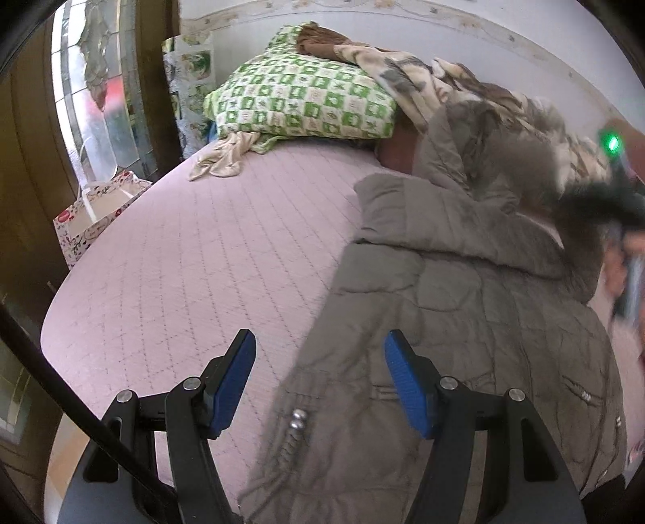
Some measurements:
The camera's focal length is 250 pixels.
The pink quilted bed at (182, 262) is more remote from the camera than the big grey-brown quilted puffer coat at (464, 323) by 0.083 m.
The distance from the green-and-white checked pillow at (302, 97) to the big grey-brown quilted puffer coat at (464, 323) is 0.563 m.
In camera coordinates, the floral brown blanket at (423, 81) has a depth of 0.477 m.
Seen from the camera, the green-and-white checked pillow at (302, 97) lies at a depth of 0.483 m.
The depth of the spot at pixel (315, 316) is 0.275 m.
The distance between the lens and the spot at pixel (405, 202) is 0.348 m.
Measured point to point, the floral brown blanket at (423, 81) and the pink quilted bed at (182, 262) are 0.701 m apart.
